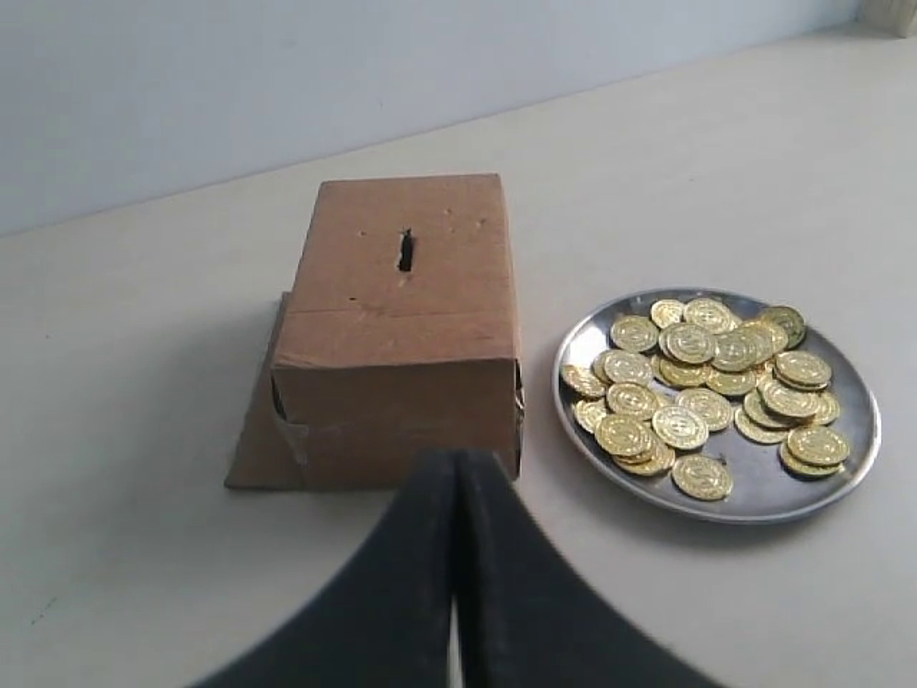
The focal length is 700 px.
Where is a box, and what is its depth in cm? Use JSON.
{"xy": [393, 357], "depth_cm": 37.5}
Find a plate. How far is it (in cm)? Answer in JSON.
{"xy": [768, 495], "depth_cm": 41.2}
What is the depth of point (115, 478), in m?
0.459
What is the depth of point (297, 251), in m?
0.631
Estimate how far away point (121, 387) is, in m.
0.520
